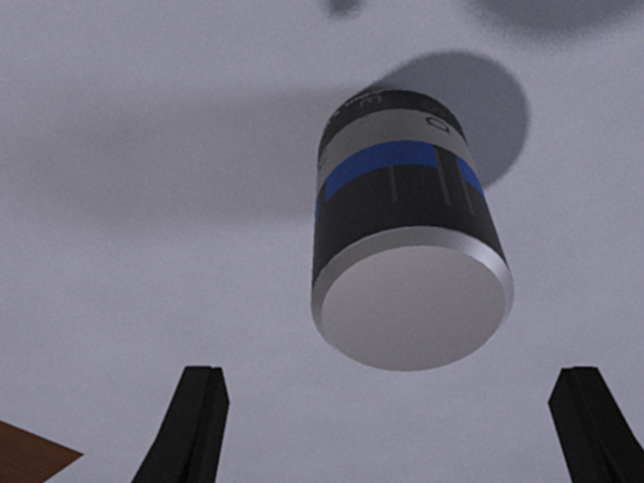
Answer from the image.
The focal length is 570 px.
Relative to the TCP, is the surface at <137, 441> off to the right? no
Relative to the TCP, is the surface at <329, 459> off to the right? no
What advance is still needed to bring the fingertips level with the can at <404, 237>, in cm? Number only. 6.4
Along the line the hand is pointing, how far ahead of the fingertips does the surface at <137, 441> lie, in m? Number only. 0.168
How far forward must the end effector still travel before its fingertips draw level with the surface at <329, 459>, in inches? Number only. 6.7
